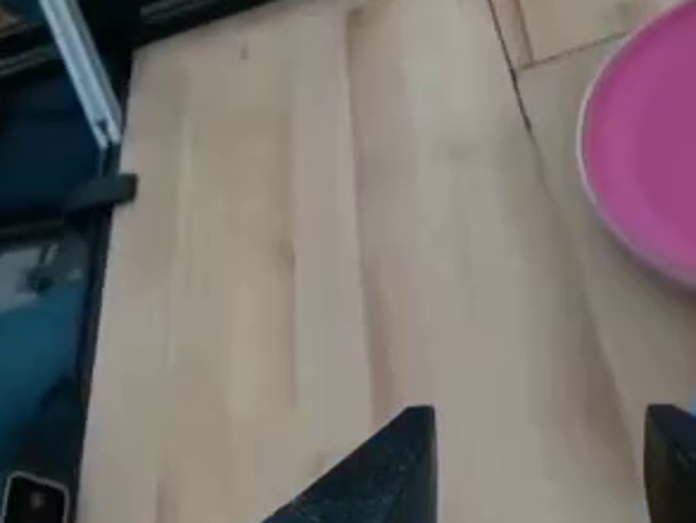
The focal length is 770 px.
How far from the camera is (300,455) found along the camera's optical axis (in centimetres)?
44.6

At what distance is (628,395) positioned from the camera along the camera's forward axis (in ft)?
1.26

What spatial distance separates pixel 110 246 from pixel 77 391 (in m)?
0.12

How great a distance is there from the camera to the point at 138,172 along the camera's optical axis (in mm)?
634

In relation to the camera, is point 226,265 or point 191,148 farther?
point 191,148

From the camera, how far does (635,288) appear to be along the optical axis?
413mm

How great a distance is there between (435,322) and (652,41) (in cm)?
19.8

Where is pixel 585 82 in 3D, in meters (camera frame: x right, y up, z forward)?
(0.160, 0.121, 0.505)

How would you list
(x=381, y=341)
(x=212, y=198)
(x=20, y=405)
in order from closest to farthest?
1. (x=381, y=341)
2. (x=212, y=198)
3. (x=20, y=405)

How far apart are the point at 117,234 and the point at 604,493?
405 mm

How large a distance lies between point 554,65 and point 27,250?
951mm

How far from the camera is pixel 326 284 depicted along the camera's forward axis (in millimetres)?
504

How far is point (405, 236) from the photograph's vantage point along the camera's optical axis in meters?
0.50

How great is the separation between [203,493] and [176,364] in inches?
3.67

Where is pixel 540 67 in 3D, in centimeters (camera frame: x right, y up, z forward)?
(13.4, 13.5, 52.7)

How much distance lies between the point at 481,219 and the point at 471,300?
0.06m

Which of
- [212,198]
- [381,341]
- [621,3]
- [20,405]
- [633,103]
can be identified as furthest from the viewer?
[20,405]

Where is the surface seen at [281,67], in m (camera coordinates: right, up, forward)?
(-0.050, 0.153, 0.634)

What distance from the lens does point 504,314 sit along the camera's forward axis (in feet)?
1.44

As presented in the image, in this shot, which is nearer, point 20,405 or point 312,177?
point 312,177

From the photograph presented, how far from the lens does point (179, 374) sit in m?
0.51

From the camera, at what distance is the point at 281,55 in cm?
64.2
